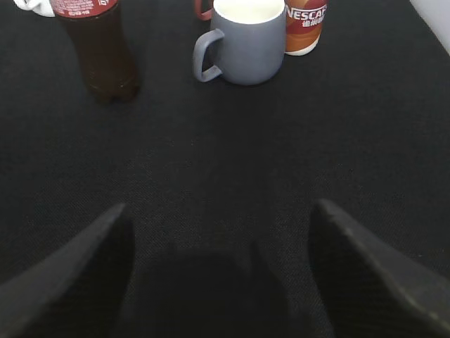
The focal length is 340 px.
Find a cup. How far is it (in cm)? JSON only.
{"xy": [246, 38], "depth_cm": 35.1}
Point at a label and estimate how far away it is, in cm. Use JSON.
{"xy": [305, 14], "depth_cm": 38.9}
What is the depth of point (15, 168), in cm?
33.1
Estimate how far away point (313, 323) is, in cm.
25.1
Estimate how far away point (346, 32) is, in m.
0.45
